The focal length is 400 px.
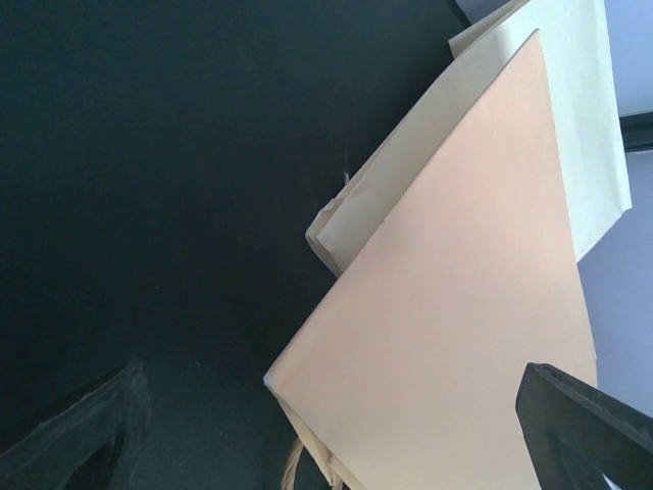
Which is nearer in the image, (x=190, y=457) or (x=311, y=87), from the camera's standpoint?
(x=190, y=457)

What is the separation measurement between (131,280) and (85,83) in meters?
0.055

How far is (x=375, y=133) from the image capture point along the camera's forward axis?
19.9 centimetres

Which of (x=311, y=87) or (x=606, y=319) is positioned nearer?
(x=311, y=87)

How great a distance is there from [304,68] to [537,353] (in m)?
0.197

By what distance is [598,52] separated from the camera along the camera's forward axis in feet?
0.880

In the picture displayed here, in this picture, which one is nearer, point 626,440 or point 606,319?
point 626,440

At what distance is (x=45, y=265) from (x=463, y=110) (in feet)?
0.631

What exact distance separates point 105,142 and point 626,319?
45.7 centimetres

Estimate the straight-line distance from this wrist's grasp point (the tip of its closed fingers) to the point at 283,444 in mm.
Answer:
78

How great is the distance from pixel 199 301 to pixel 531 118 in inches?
7.02

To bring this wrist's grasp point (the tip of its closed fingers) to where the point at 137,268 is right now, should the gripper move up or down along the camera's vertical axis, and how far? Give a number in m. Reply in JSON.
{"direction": "up", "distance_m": 0.027}

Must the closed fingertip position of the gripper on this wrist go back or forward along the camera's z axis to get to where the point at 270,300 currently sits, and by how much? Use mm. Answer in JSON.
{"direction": "forward", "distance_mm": 57}

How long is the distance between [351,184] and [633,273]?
0.364 m

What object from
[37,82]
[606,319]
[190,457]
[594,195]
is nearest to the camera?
[37,82]

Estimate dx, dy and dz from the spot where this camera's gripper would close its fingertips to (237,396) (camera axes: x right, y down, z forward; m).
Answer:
(-0.033, 0.020, 0.046)

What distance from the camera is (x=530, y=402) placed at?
0.089 m

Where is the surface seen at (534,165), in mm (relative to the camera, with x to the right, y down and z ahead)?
(109, -41, 204)

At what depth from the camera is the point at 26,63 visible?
0.319 ft

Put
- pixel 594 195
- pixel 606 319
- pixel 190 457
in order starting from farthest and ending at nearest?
pixel 606 319, pixel 594 195, pixel 190 457

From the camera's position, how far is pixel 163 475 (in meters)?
0.122

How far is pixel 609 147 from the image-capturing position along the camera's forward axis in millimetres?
304

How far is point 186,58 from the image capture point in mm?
127

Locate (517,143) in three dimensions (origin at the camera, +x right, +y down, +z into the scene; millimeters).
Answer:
(93, -49, 188)

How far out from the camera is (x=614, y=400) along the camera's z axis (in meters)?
0.073

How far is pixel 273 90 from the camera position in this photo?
15.3 centimetres

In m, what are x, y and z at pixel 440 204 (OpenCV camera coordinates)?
(0.042, -0.015, 0.143)
